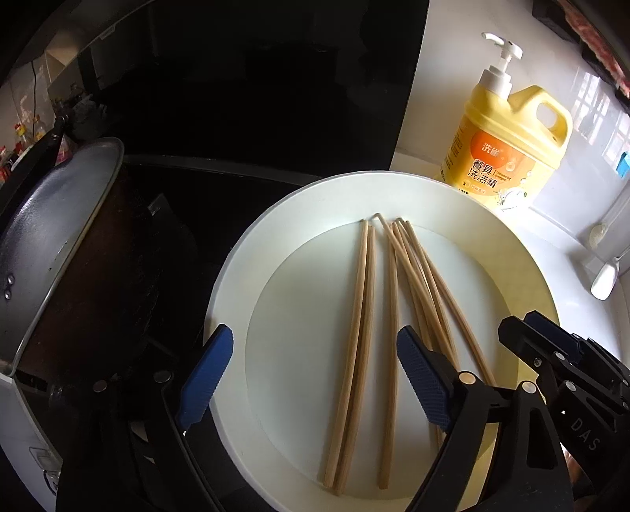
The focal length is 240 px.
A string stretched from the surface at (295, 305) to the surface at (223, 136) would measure 24.8 centimetres.
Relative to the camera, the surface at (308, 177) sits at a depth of 29.7 centimetres.
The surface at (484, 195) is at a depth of 22.4 centimetres.
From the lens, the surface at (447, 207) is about 21.3 centimetres away.
